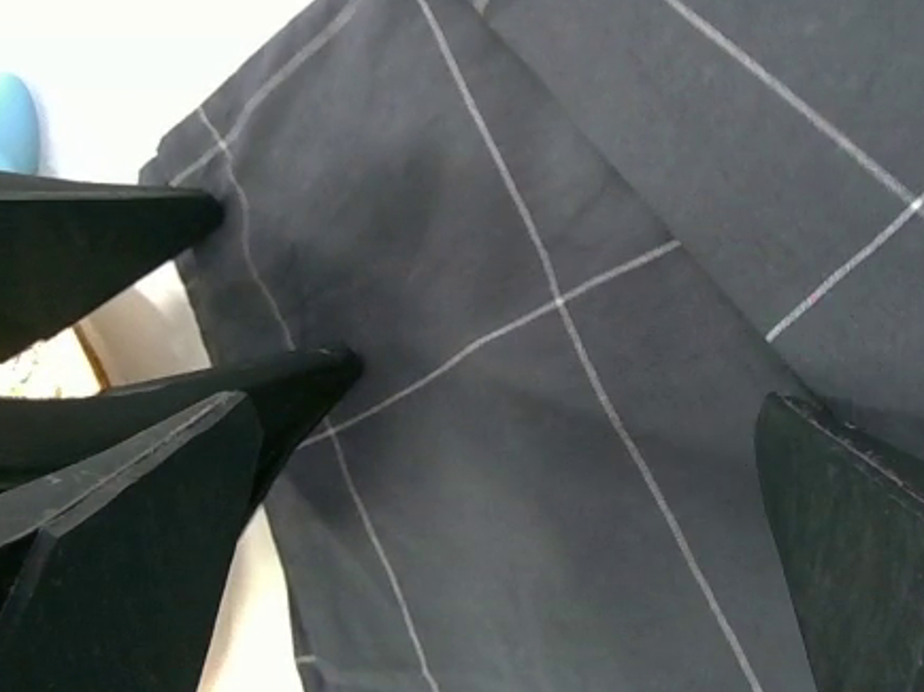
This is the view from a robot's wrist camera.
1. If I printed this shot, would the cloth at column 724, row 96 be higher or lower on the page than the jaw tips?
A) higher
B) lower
A) higher
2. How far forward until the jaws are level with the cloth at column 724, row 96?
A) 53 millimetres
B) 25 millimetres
A) 53 millimetres
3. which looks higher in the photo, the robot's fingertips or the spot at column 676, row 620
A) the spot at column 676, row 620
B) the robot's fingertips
B) the robot's fingertips
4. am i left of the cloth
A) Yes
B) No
A) Yes
